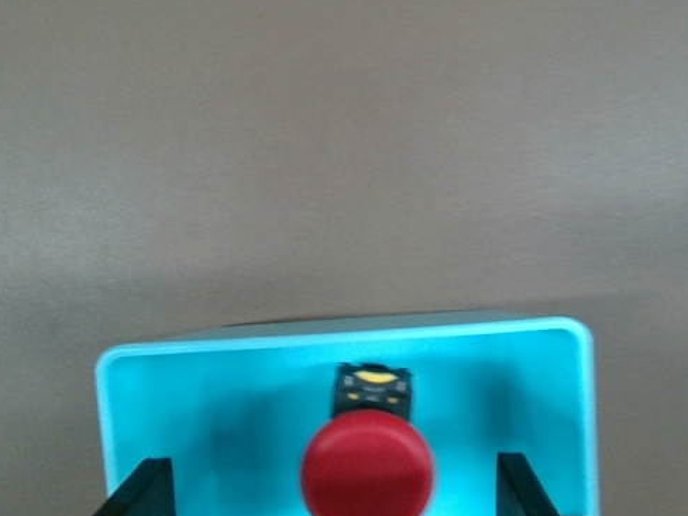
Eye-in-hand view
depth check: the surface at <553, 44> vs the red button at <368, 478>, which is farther surface at <553, 44>
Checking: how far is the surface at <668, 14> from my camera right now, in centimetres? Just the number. 21.4
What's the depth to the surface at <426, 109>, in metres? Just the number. 0.219
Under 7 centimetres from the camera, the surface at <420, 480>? No.
